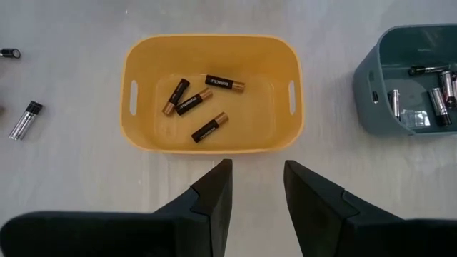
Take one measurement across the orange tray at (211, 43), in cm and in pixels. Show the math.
Actual span ≈ 15.7 cm
Edges: (120, 94), (302, 94)
Span in pixels = 302 − 120 = 182 px
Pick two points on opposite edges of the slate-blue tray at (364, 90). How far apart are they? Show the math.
Actual span ≈ 10.4 cm
Edges: (404, 26), (404, 135)
Span in pixels = 135 − 26 = 109 px
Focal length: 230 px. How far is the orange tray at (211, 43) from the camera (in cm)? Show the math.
Distance = focal length × actual span / span in pixels = 230 × 15.7 / 182 = 19.8 cm
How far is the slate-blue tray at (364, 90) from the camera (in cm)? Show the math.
Distance = focal length × actual span / span in pixels = 230 × 10.4 / 109 = 21.9 cm
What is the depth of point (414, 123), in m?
0.26
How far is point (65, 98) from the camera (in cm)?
25.2
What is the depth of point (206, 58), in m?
0.24
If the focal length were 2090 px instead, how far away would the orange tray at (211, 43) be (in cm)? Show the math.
Distance = focal length × actual span / span in pixels = 2090 × 15.7 / 182 = 180.3 cm
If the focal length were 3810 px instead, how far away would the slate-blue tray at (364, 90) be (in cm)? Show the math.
Distance = focal length × actual span / span in pixels = 3810 × 10.4 / 109 = 363.5 cm
